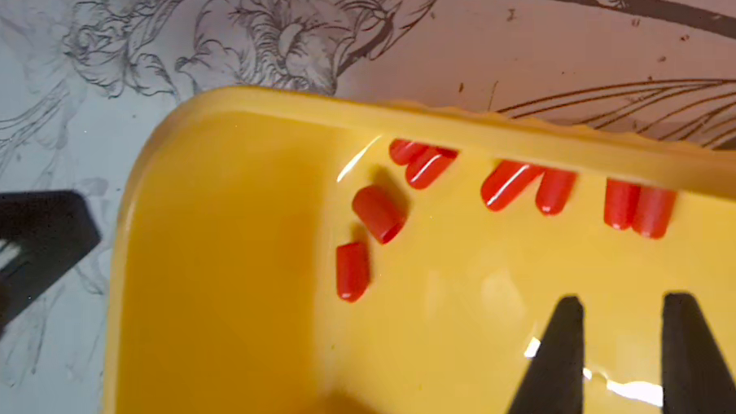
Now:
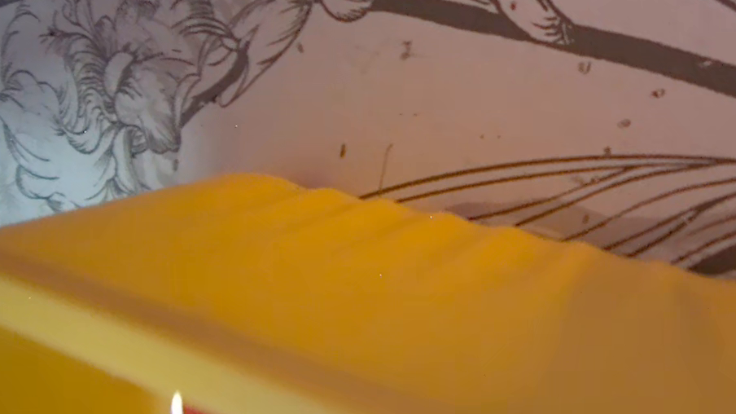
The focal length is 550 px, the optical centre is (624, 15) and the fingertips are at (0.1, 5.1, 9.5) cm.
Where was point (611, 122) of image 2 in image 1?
[653, 58]
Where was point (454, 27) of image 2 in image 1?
out of view
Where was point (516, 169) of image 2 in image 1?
[587, 94]
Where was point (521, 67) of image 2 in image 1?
[592, 24]
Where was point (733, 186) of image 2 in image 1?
[734, 97]
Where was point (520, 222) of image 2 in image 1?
[593, 128]
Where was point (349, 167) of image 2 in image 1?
[466, 99]
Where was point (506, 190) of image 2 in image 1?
[580, 108]
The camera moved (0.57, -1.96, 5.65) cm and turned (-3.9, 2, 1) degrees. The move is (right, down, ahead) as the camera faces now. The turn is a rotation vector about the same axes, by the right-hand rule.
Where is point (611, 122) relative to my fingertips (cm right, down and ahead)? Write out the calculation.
Match in image 1: (653, 58)
Lens distortion: small
Corrected for the turn = (653, 58) rotated by (3.9, -2, -1) degrees = (634, 20)
Disparity in y = 20 - 122 = -102 px
Pixels from centre = 20 - 15 = 5 px
Depth = (focal length * move down - pixels from centre * move ahead) / disparity = (550 * (-1.96) - 5 * 5.65) / (-102) = (-1078 - 28.25) / (-102) = -1106.25 / (-102) = 10.8 cm
Right of the camera = (x - centre x) * depth / focal length = (611 - 624) * 10.8 / 550 = -0.3 cm
Down from the camera = (y - centre y) * depth / focal length = (122 - 15) * 10.8 / 550 = 2.1 cm
Offset = (right, down, depth) - fingertips = (-0.3, 2.1, 10.8) - (0.1, 5.1, 9.5) = (-0.4, -3.0, 1.3) cm
Between the fingers? no
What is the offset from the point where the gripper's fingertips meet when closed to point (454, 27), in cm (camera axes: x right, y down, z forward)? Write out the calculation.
Match in image 1: out of view, so can't triangulate
Estimated depth ~ 12.3 cm
Right of the camera = (x - centre x) * depth / focal length = (454 - 624) * 12.3 / 550 = -3.8 cm
Down from the camera = (y - centre y) * depth / focal length = (27 - 15) * 12.3 / 550 = 0.3 cm
Offset = (right, down, depth) - fingertips = (-3.8, 0.3, 12.3) - (0.1, 5.1, 9.5) = (-3.9, -4.8, 2.8) cm
Between the fingers? no
